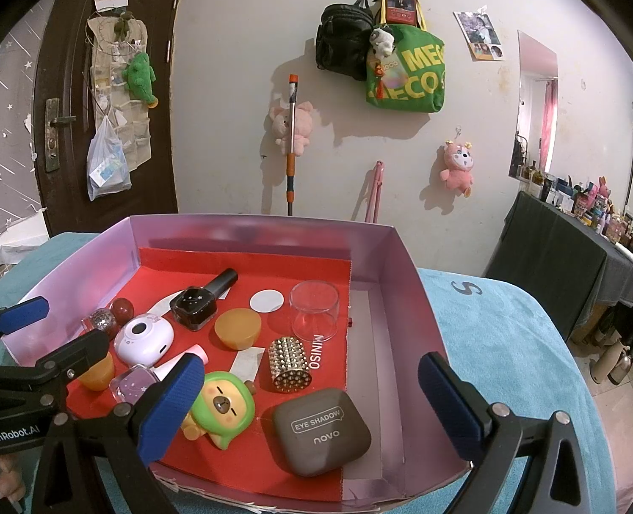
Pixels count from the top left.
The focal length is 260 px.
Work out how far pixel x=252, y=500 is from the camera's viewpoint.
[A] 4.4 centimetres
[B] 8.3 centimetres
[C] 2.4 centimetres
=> B
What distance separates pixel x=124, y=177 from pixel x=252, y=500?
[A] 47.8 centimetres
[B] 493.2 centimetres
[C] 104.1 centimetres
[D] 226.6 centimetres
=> C
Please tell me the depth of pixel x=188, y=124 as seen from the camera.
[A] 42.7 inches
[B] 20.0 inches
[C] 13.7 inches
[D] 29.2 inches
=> A
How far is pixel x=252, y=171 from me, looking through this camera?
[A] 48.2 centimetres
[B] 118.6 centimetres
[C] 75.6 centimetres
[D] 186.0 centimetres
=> B
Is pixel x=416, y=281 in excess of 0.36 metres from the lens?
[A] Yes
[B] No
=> B
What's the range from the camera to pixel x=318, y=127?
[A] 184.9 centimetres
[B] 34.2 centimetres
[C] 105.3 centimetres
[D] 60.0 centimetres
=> C
